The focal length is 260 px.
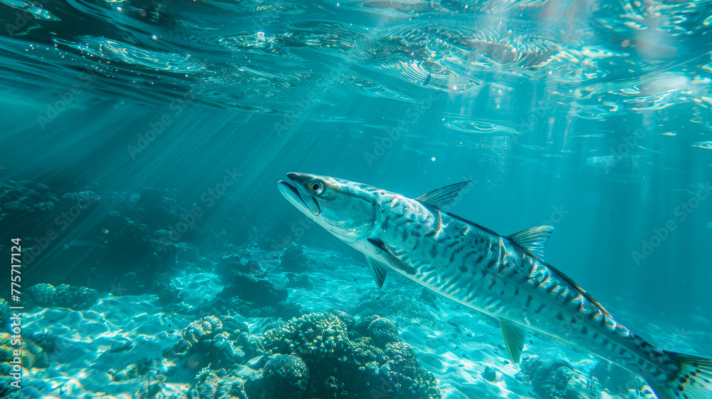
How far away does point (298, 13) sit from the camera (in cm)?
766

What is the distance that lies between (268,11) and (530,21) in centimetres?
739

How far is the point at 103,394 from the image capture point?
209 inches

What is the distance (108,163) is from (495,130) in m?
52.3

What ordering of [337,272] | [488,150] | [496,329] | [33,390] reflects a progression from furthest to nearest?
[488,150]
[337,272]
[496,329]
[33,390]

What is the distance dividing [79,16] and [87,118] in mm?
42825

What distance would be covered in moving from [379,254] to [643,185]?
38400 mm

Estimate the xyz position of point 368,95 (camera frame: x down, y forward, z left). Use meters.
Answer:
(-6.25, 15.84, -0.75)

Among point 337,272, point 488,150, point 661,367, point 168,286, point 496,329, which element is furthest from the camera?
point 488,150

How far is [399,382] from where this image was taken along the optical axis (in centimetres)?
587

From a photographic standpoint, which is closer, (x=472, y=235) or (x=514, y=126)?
(x=472, y=235)

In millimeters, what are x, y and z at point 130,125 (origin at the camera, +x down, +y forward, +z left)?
(-10674, 37938, 32330)

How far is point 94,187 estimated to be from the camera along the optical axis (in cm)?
1988

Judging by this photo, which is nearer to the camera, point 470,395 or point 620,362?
point 620,362

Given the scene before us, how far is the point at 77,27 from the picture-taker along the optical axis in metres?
8.25

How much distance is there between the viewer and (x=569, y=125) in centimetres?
1567

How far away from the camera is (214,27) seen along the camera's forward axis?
8352 millimetres

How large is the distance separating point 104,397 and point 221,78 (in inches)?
517

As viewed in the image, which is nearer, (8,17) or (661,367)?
(661,367)

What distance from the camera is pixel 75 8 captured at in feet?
23.6

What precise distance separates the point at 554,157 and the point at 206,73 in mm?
28825

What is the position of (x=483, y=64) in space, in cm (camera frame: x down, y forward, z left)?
(-530, 1038, -502)

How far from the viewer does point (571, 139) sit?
18297 millimetres
